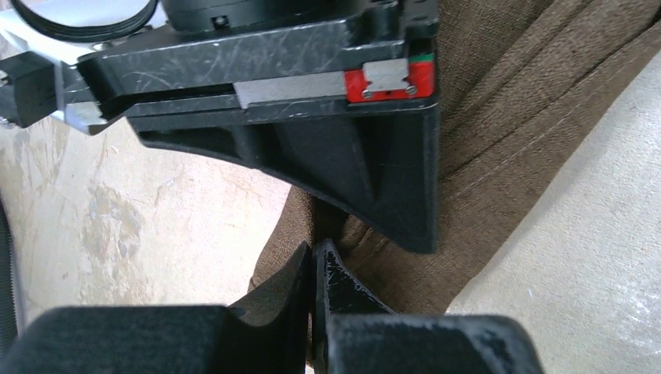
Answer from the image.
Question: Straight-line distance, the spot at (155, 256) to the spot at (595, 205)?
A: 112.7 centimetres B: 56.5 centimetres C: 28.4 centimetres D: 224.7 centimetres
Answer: C

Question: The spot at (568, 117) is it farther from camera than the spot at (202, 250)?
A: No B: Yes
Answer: A

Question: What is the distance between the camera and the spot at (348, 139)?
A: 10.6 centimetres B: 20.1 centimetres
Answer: A

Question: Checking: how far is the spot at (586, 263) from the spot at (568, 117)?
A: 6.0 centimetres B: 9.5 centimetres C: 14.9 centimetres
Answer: A

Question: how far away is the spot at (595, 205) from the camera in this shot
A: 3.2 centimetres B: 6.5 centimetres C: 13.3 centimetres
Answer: C

